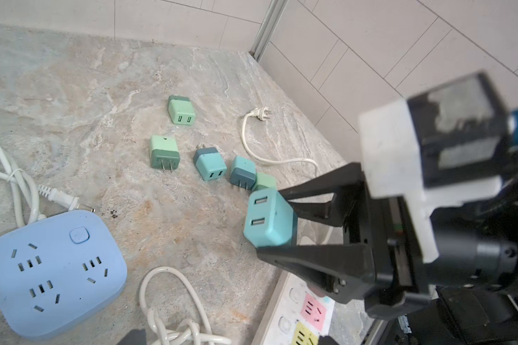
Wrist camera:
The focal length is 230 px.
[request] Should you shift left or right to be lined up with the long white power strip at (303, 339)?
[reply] I'd say right.
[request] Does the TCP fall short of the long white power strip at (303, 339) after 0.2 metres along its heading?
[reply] nope
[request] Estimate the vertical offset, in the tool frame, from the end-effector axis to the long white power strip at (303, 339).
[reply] Go 0.173 metres down.
